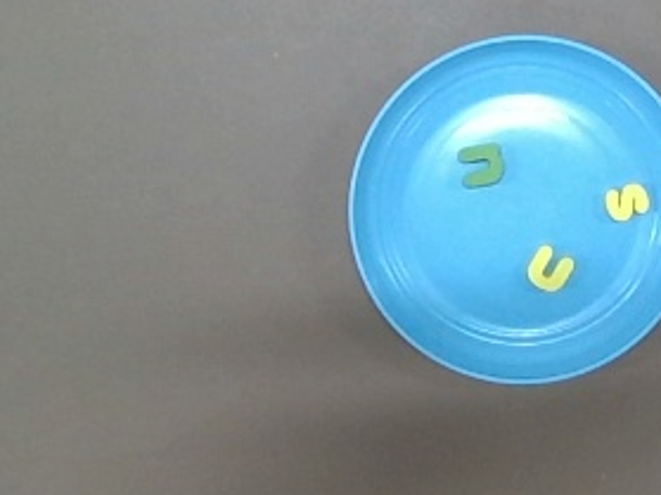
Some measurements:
i need the depth for the spot at pixel [268, 169]
I need it in meters. 0.547 metres
How far does the camera sit from the spot at pixel [512, 313]? I need it in meters. 0.530 metres
In three-dimensional space, how far apart are the spot at pixel [512, 313] and the spot at pixel [477, 1]? I need it in meters. 0.182 metres
Determine whether the spot at pixel [226, 403] is positioned at a distance of less than 0.89 metres from the camera. Write 1 for yes and 0 for no. 1
What depth does the camera see the spot at pixel [46, 434] at? I need it in meters. 0.591 metres
